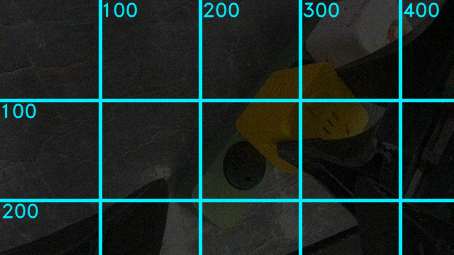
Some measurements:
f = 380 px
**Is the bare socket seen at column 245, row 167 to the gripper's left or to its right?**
left

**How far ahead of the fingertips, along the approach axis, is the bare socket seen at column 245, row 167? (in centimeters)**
approximately 8.4 centimeters

